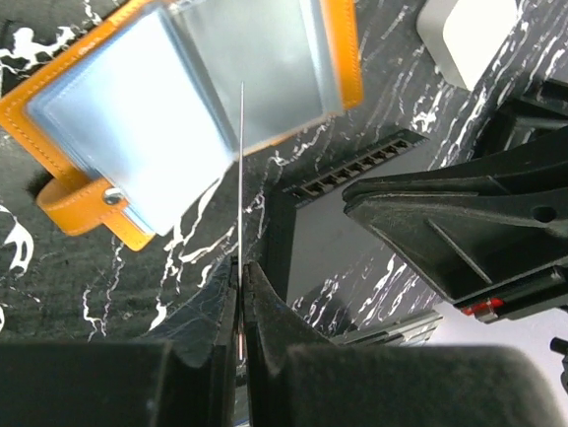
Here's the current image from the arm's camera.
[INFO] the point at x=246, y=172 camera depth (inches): 10.5
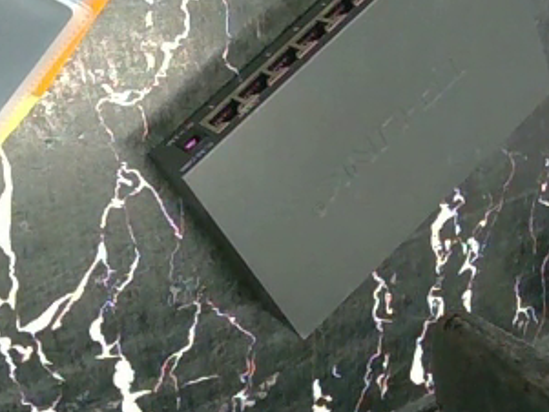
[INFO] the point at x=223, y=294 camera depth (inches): 12.7
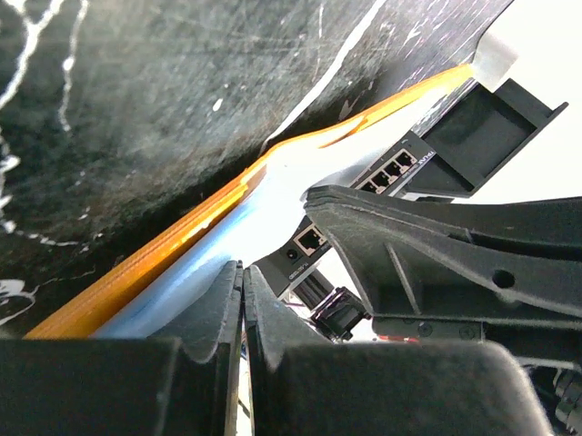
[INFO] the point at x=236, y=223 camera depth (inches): 4.0
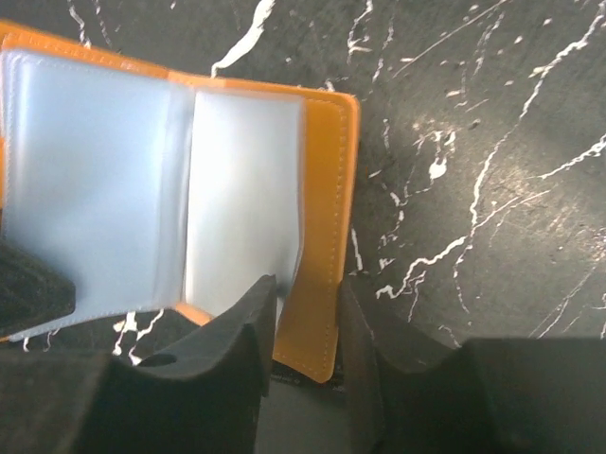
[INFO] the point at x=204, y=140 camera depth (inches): 6.4
